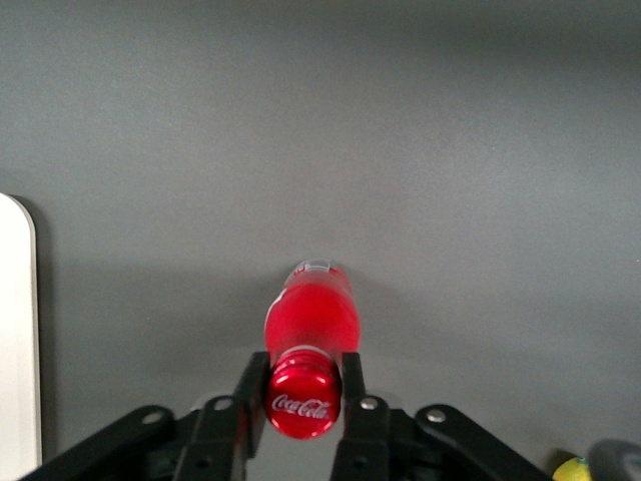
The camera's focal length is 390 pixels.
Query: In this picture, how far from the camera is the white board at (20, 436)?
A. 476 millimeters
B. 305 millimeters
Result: B.
